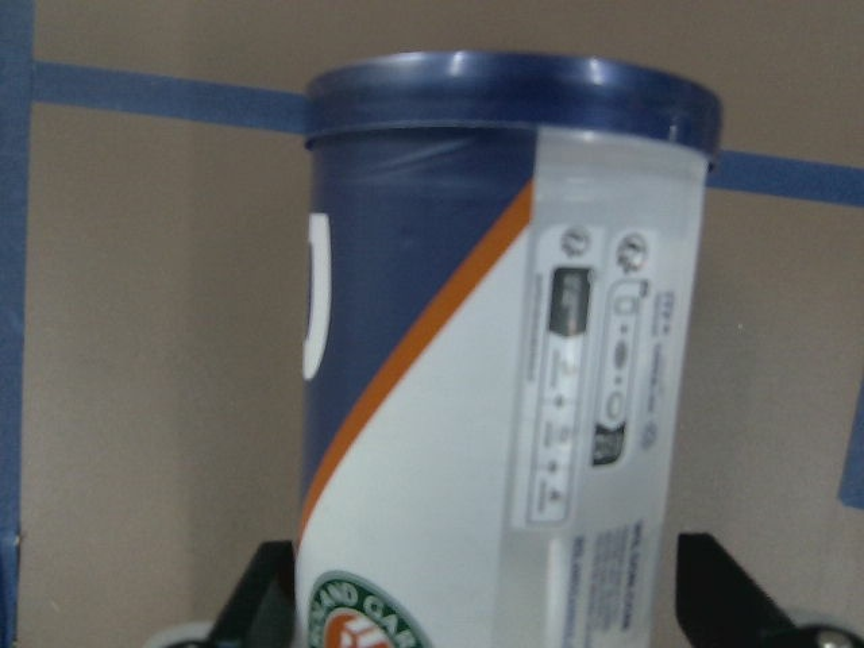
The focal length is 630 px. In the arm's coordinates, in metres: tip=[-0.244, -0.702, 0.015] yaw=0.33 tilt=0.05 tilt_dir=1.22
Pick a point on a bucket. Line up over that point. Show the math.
Bucket: pixel (513, 297)
Spot straight below the gripper: (476, 531)
Offset right in the picture ≈ -0.001 m
Offset up in the picture ≈ 0.066 m
Picture right, in the arm's axes = (cos(yaw), sin(yaw)) = (cos(0.33), sin(0.33)) = (0.946, 0.324)
Picture up, in the arm's axes = (-sin(yaw), cos(yaw)) = (-0.324, 0.946)
Move = offset right · picture right + offset up · picture up = -0.001 · (0.946, 0.324) + 0.066 · (-0.324, 0.946) = (-0.022, 0.062) m
Goal = tip + move = (-0.244, -0.702) + (-0.022, 0.062) = (-0.266, -0.640) m
Length of the move = √((-0.022)² + 0.062²) = 0.066 m
Lined up before the move (within 0.02 m)? 0.066 ≥ 0.02, so no
